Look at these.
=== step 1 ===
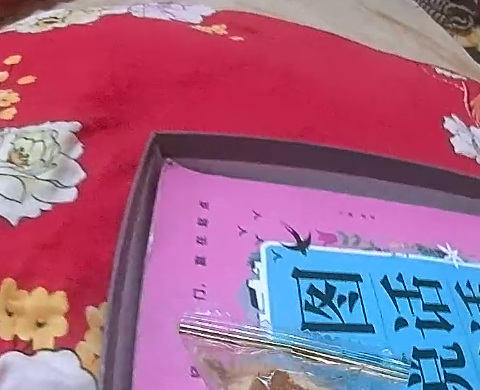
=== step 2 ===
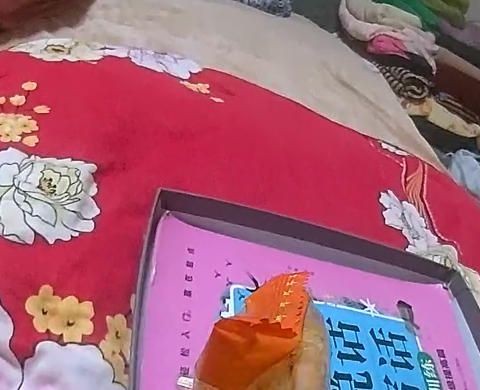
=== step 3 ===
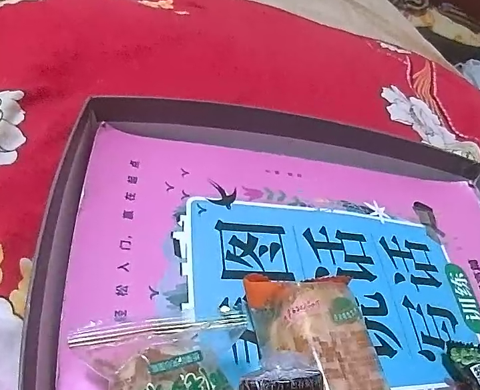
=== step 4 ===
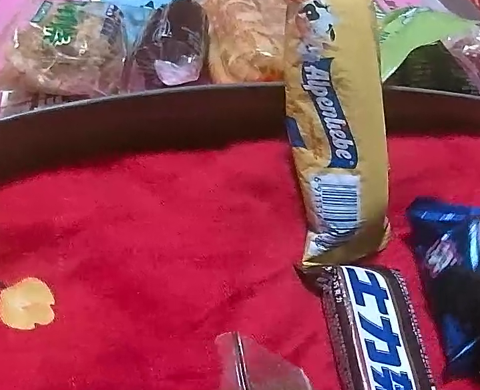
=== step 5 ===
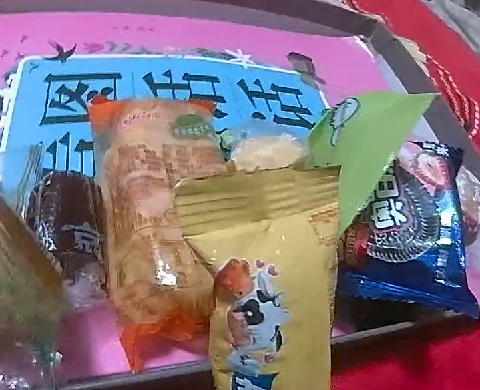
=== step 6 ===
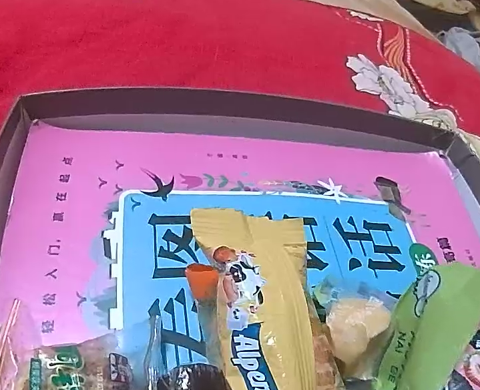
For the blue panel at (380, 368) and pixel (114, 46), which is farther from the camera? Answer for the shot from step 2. Pixel (114, 46).
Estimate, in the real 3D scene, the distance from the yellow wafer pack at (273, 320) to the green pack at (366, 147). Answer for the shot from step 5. Roughly 63 mm.
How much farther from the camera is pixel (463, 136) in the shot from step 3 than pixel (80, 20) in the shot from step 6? 69 mm.
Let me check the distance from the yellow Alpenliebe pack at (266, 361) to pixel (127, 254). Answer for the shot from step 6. Roughly 104 mm.
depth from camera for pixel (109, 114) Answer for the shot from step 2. Roughly 407 mm.
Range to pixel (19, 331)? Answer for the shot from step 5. Roughly 75 mm.
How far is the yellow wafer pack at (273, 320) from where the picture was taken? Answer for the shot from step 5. Roughly 76 mm.
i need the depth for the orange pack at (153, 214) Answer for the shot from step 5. Roughly 119 mm.
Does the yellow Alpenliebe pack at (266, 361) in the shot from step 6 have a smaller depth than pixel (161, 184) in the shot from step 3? Yes.
